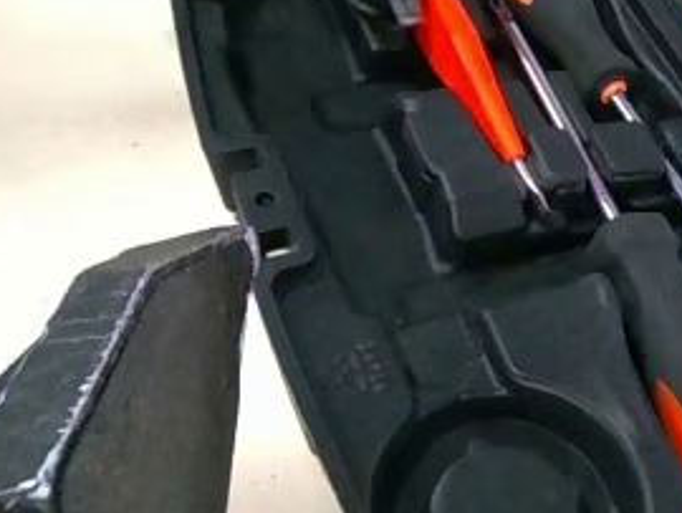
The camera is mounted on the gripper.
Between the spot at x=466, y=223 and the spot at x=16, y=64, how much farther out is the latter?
2.1 inches
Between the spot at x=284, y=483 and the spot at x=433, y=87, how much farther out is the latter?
2.6 inches
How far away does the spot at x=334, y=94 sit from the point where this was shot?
11.5 inches
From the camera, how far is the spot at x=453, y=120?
10.9 inches
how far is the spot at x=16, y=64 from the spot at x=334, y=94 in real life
3.7 inches
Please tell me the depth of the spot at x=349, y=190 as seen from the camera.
10.7 inches
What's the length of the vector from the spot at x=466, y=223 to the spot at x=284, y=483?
3.1 inches
